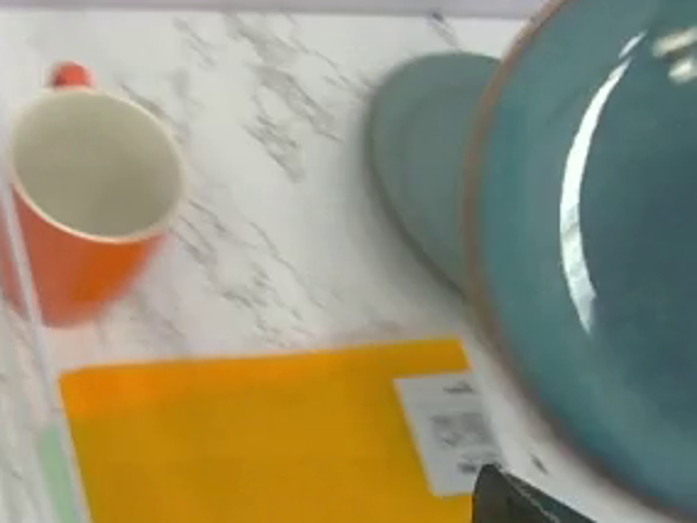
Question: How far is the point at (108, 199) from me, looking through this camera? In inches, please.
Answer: About 18.2 in

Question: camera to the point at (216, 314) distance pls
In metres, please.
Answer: About 0.525 m

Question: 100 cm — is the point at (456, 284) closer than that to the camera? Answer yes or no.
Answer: Yes

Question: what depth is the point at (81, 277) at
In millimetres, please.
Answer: About 423 mm

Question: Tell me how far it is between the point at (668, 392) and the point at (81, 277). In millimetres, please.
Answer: About 245 mm

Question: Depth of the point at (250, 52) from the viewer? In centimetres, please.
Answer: About 64.6 cm

